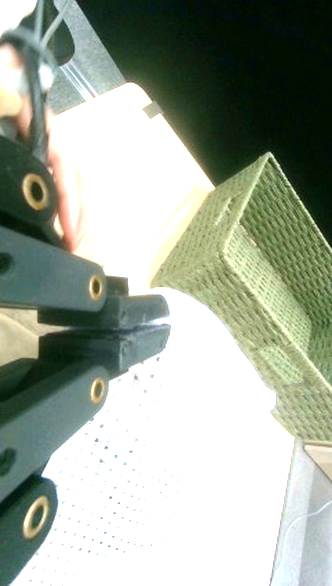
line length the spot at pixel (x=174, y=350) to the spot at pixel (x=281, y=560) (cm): 189.4
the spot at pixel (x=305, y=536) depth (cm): 160.0
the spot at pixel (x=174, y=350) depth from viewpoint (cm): 15.4
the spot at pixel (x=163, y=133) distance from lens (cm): 49.2
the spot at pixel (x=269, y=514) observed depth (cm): 42.0
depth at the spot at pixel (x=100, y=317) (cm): 7.9
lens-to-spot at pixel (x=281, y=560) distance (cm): 144.7
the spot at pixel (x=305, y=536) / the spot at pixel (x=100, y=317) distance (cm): 214.4
